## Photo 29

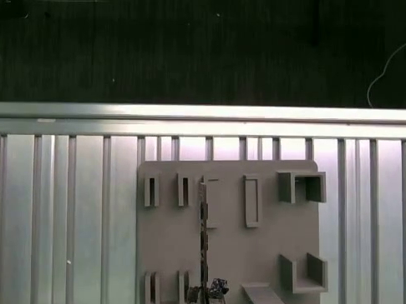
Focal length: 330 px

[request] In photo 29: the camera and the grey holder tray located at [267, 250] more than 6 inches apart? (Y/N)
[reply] Y
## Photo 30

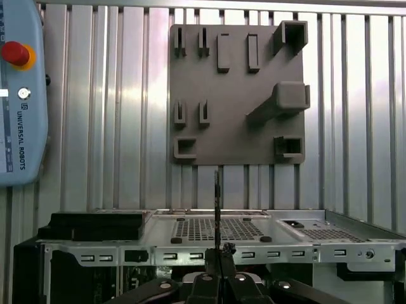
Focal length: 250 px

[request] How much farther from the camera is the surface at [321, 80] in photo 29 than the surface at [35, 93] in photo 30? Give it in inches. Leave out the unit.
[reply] 36.5
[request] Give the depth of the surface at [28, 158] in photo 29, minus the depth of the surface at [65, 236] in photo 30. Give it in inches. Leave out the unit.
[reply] 5.6
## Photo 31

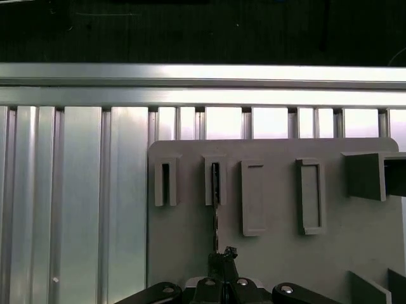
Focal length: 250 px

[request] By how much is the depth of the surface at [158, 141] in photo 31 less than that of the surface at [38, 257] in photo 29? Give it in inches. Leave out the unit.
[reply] 6.1
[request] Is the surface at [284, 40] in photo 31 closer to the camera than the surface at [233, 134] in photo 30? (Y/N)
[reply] N
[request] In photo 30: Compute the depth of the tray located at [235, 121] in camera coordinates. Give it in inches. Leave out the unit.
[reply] 15.1
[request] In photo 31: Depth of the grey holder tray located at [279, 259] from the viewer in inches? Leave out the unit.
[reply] 8.0
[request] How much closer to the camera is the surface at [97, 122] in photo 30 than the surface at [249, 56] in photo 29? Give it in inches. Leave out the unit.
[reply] 33.7
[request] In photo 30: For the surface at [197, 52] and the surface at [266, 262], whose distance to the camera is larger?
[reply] surface at [197, 52]
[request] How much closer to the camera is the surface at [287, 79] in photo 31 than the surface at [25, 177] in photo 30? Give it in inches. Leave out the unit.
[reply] 4.7
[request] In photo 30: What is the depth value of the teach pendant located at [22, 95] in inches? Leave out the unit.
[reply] 13.2
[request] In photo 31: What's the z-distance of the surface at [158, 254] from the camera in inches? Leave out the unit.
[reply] 7.9
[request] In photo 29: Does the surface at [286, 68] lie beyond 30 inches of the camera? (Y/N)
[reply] Y
